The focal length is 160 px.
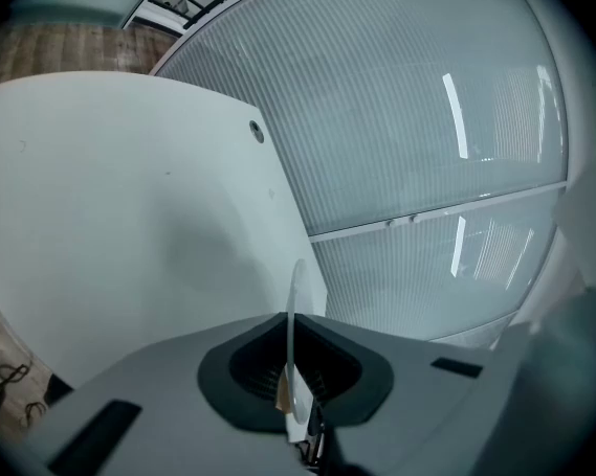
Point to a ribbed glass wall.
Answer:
(426, 133)

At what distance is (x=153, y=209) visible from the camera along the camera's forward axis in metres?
0.125

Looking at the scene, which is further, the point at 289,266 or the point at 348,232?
the point at 348,232

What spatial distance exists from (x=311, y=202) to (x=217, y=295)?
52.1 cm

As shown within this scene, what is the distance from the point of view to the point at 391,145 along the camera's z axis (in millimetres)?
459

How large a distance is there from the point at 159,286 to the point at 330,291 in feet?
2.739

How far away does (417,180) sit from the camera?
49.5 centimetres

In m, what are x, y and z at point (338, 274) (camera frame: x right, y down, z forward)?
(0.209, 0.186, 0.782)

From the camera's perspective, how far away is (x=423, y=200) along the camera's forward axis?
525mm

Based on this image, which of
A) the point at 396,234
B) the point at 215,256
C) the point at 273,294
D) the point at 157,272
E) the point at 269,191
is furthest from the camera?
the point at 396,234

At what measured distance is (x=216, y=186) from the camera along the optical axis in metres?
0.215

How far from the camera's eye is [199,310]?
6.07 inches

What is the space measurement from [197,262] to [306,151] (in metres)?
0.521

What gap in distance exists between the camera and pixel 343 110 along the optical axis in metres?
0.433

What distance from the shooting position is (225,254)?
0.212 m

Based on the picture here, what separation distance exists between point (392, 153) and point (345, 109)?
0.218 metres

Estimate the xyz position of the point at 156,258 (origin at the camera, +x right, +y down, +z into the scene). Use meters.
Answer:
(-0.138, 0.020, 0.122)

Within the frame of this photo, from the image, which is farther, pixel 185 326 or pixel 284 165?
pixel 284 165
